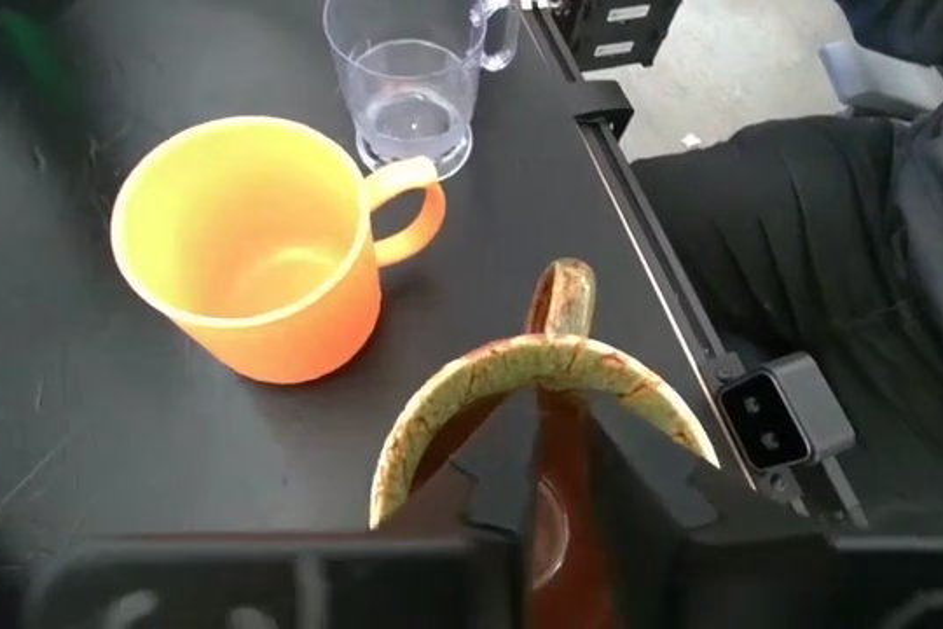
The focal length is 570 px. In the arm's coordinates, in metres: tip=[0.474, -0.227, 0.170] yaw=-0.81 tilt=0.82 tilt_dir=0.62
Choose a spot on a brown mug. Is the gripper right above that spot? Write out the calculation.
Brown mug: pixel (549, 359)
Going straight down, the gripper lands at: (480, 523)
Gap right in the image ≈ 0.010 m
Gap up in the image ≈ 0.036 m
Image right, in the arm's axes = (cos(yaw), sin(yaw)) = (cos(-0.81), sin(-0.81)) = (0.689, -0.724)
Image up, in the arm's axes = (-sin(yaw), cos(yaw)) = (0.724, 0.689)
Move = gap right × image right + gap up × image up = 0.010 × (0.689, -0.724) + 0.036 × (0.724, 0.689) = (0.033, 0.018) m
New position = tip + move = (0.474, -0.227) + (0.033, 0.018) = (0.507, -0.209) m
Distance to move = √(0.033² + 0.018²) = 0.038 m
Lined up (within 0.02 m)? 0.038 ≥ 0.02, so no
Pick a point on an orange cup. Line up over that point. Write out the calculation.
Orange cup: pixel (250, 255)
Going straight down, the gripper lands at: (480, 523)
Gap right in the image ≈ -0.117 m
Gap up in the image ≈ 0.119 m
Image right, in the arm's axes = (cos(yaw), sin(yaw)) = (cos(-0.81), sin(-0.81)) = (0.689, -0.724)
Image up, in the arm's axes = (-sin(yaw), cos(yaw)) = (0.724, 0.689)
Move = gap right × image right + gap up × image up = -0.117 × (0.689, -0.724) + 0.119 × (0.724, 0.689) = (0.006, 0.167) m
New position = tip + move = (0.474, -0.227) + (0.006, 0.167) = (0.480, -0.060) m
Distance to move = √(0.006² + 0.167²) = 0.167 m
Lined up before moving (within 0.02 m)? 0.167 ≥ 0.02, so no
